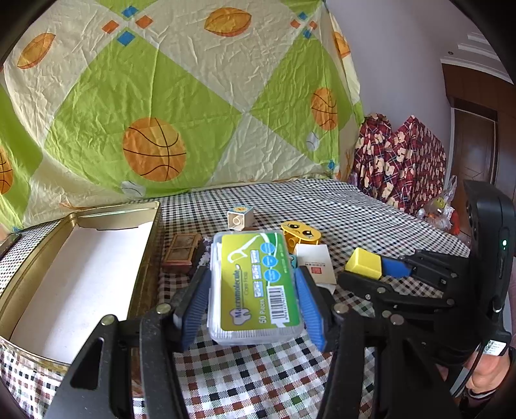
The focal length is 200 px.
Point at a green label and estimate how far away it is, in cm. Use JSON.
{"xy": [257, 293], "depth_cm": 10.6}
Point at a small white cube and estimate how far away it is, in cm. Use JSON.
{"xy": [241, 217], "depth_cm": 32.5}
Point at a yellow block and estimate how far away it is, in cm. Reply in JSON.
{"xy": [366, 264], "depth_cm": 15.2}
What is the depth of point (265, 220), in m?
0.365
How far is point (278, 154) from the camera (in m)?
0.562
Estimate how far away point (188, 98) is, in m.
0.386
